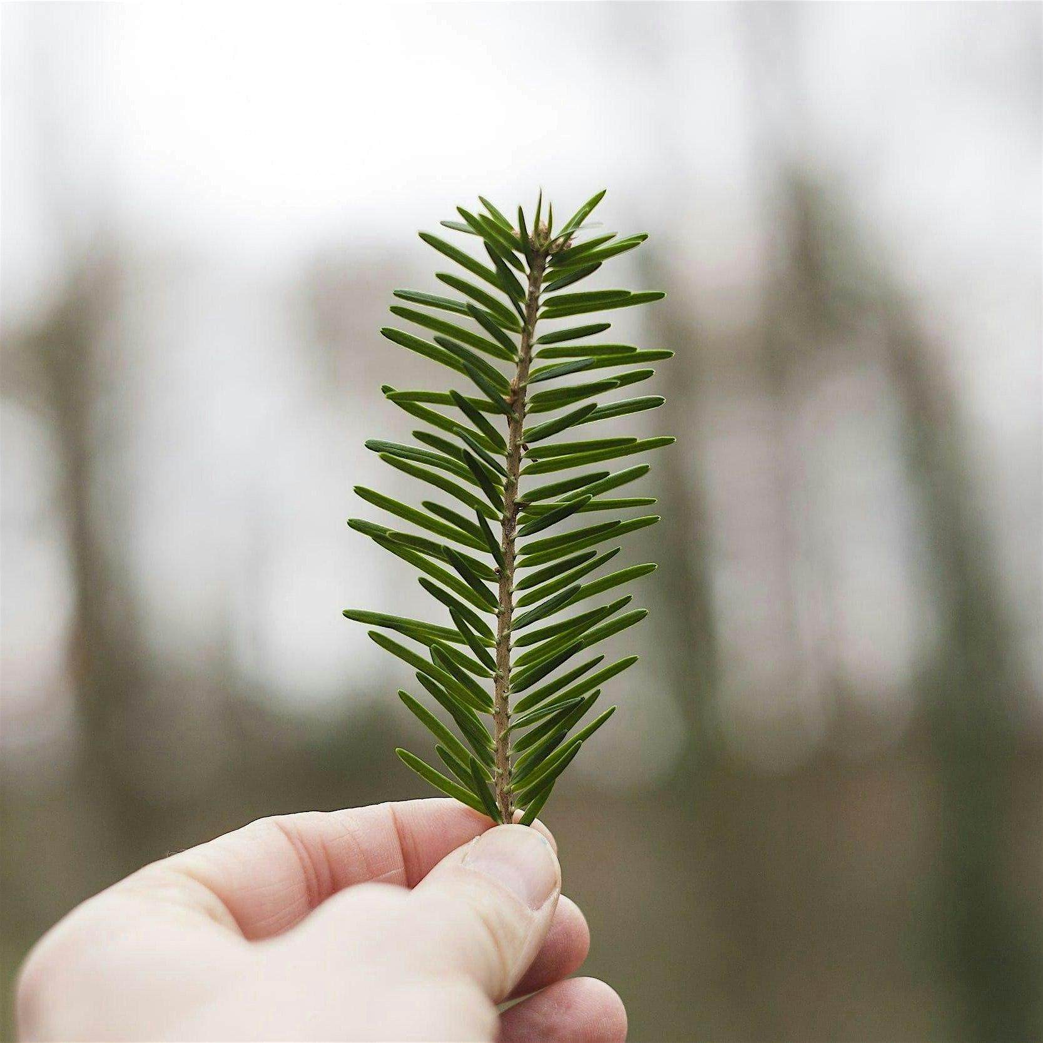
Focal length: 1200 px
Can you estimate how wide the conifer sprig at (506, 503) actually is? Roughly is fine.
6 cm
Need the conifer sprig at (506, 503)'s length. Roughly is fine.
12 cm
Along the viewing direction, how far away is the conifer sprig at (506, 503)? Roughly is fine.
22 cm
